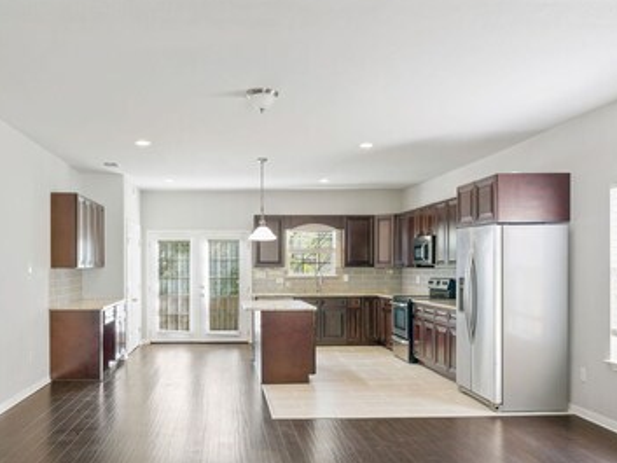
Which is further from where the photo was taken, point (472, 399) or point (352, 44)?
point (472, 399)

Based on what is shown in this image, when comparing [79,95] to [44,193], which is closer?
[79,95]

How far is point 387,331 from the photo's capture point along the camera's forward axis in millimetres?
10143

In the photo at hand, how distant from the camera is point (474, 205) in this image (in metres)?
6.38

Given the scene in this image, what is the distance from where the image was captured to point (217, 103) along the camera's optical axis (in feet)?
16.3

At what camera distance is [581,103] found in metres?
5.36

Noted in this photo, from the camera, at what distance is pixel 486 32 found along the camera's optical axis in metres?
3.68

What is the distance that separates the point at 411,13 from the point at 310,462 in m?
2.97

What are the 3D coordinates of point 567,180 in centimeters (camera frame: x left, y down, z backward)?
(-241, -46, -593)

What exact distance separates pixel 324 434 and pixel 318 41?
121 inches

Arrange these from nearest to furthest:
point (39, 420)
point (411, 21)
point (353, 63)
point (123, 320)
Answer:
1. point (411, 21)
2. point (353, 63)
3. point (39, 420)
4. point (123, 320)

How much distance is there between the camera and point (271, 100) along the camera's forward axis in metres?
4.70

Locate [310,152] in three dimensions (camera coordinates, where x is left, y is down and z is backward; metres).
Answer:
(0.00, -0.93, -7.22)

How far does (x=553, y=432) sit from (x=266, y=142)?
390cm

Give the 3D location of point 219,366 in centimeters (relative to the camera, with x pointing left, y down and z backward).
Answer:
(125, 187, -807)

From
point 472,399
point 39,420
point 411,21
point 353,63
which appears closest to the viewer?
point 411,21

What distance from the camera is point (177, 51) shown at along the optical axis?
3.77m

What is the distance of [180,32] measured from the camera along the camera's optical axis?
11.4ft

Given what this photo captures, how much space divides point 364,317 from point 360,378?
3.08 meters

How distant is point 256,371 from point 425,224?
3692mm

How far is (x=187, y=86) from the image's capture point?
4.48 m

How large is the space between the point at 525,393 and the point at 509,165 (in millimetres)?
2715

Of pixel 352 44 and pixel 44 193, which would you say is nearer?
pixel 352 44
